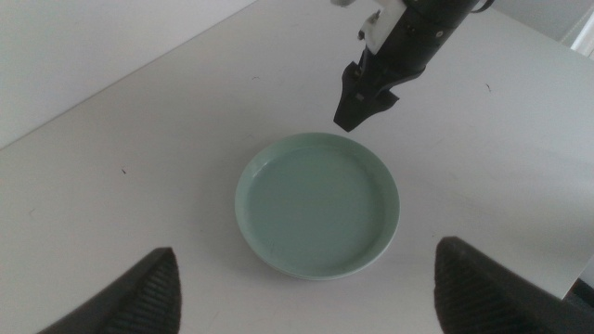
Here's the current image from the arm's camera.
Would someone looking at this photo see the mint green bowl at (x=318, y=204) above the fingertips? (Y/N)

Y.

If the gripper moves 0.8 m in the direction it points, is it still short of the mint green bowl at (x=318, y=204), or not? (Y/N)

N

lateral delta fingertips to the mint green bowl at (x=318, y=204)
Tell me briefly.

Estimate: 0.023 m right.

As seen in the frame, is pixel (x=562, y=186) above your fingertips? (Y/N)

Y.

